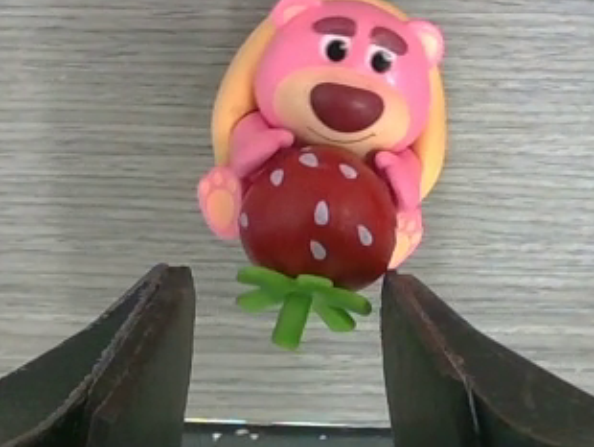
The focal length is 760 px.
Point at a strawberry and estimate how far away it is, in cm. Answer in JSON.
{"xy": [328, 169], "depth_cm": 13.9}
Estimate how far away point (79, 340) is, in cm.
10.7
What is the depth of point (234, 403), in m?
0.201
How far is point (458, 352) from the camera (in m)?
0.101
